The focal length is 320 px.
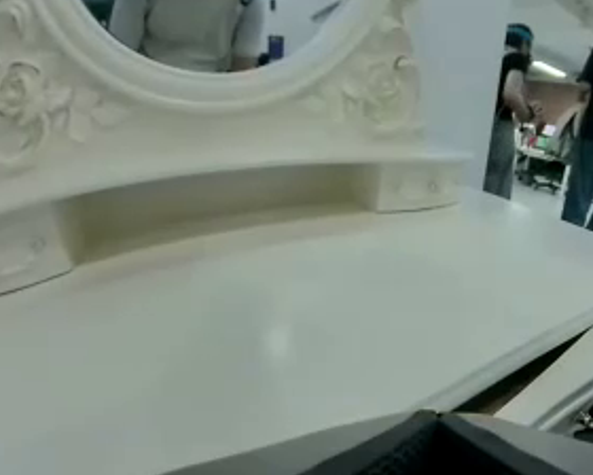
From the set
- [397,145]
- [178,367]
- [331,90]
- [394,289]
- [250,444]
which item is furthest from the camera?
[397,145]

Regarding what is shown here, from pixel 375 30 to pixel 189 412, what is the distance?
0.530 meters

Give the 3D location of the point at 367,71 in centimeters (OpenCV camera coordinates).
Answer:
(9.6, -26.5, 47.7)

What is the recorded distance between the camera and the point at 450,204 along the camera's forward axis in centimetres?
48.2

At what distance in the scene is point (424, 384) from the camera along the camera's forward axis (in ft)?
0.556

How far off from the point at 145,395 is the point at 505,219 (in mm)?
493

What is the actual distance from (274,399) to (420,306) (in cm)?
13.6

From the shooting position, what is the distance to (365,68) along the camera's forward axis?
475 millimetres

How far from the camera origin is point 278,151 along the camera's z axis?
0.395 metres

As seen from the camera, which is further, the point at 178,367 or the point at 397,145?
the point at 397,145

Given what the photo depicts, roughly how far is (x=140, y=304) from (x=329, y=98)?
372 mm

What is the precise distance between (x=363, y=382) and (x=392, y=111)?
0.466 metres

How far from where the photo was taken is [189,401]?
0.187m

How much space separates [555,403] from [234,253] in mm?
338

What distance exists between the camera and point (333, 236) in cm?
39.3

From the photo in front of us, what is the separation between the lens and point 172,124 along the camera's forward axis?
1.382 feet

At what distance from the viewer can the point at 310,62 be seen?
0.447 metres

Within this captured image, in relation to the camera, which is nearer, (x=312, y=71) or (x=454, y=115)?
(x=312, y=71)

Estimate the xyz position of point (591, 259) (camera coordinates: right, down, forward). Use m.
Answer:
(0.361, 0.024, 0.283)

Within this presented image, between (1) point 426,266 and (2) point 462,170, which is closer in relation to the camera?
(1) point 426,266

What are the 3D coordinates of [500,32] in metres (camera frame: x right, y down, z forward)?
(0.434, -0.508, 0.584)

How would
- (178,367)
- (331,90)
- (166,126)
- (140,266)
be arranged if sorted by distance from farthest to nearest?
(331,90), (166,126), (140,266), (178,367)

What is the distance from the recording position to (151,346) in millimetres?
237
